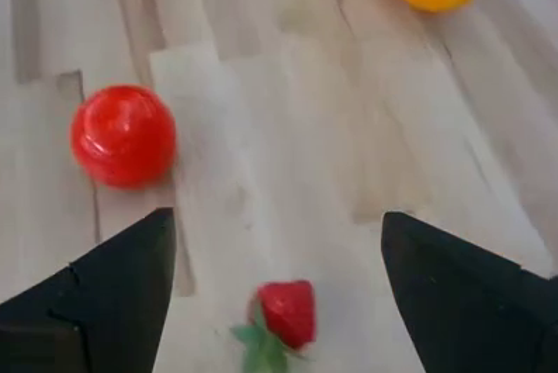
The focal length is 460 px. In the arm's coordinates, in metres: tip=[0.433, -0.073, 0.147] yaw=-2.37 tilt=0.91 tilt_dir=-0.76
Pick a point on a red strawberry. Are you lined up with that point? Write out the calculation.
Red strawberry: at (284, 313)
Spot straight below the gripper: (275, 317)
Gap right in the picture ≈ 0.004 m
Gap up in the picture ≈ 0.001 m
Picture right, in the arm's axes = (cos(yaw), sin(yaw)) = (cos(-2.37), sin(-2.37)) = (-0.717, -0.697)
Picture up, in the arm's axes = (-sin(yaw), cos(yaw)) = (0.697, -0.717)
Move = gap right × picture right + gap up × picture up = 0.004 × (-0.717, -0.697) + 0.001 × (0.697, -0.717) = (-0.002, -0.004) m
Target = tip + move = (0.433, -0.073) + (-0.002, -0.004) = (0.431, -0.077) m
Length of the move = √((-0.002)² + (-0.004)²) = 0.004 m
Lined up (within 0.02 m)? 0.004 < 0.02, so yes
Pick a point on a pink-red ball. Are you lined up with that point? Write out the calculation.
Pink-red ball: at (124, 134)
Spot straight below the gripper: (275, 317)
Gap right in the picture ≈ -0.070 m
Gap up in the picture ≈ 0.082 m
Picture right, in the arm's axes = (cos(yaw), sin(yaw)) = (cos(-2.37), sin(-2.37)) = (-0.717, -0.697)
Picture up, in the arm's axes = (-sin(yaw), cos(yaw)) = (0.697, -0.717)
Move = gap right × picture right + gap up × picture up = -0.070 × (-0.717, -0.697) + 0.082 × (0.697, -0.717) = (0.107, -0.010) m
Target = tip + move = (0.433, -0.073) + (0.107, -0.010) = (0.540, -0.083) m
Length of the move = √(0.107² + (-0.010)²) = 0.107 m
Lined up (within 0.02 m)? 0.107 ≥ 0.02, so no
